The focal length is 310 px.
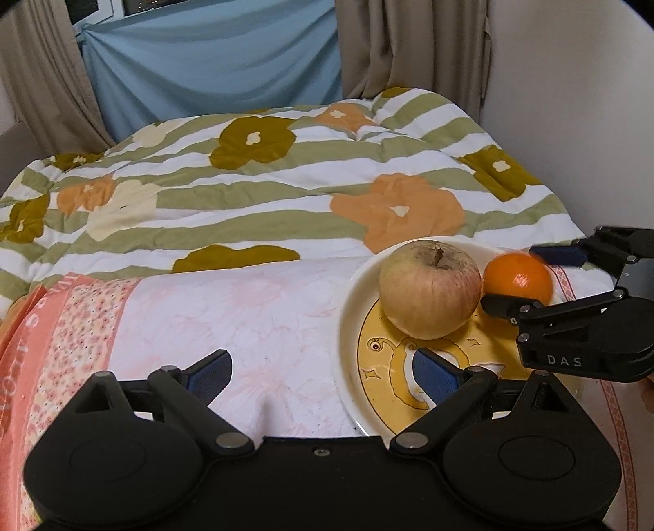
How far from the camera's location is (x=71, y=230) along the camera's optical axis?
2.175 ft

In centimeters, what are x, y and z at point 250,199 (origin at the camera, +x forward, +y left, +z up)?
(65.1, 15.9, 18.7)

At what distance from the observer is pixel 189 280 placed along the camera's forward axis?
286 mm

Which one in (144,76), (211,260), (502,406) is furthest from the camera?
(144,76)

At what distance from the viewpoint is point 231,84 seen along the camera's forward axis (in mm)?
1090

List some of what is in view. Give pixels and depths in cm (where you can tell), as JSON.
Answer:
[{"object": "apple", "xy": [429, 288], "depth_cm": 18.3}, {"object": "striped flowered quilt", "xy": [265, 184], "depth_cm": 67.6}, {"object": "cream plate", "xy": [352, 311], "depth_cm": 22.1}, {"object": "blue sheet", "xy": [213, 61], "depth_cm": 99.4}, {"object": "wall", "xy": [572, 102]}]

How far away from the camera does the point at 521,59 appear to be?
693 millimetres

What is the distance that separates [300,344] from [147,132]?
116.1 centimetres

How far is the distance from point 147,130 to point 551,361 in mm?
1318

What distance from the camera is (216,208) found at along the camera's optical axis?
25.62 inches

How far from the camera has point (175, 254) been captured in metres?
0.59

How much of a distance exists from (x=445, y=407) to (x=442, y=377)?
0.04 meters

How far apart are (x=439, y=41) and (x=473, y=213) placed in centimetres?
86.2

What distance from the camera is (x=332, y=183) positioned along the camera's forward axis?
2.200 ft

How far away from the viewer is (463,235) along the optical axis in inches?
22.13

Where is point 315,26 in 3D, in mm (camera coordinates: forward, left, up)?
(940, 27, 1079)

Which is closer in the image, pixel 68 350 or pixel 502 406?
pixel 502 406

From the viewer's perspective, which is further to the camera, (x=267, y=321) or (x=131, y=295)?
(x=131, y=295)
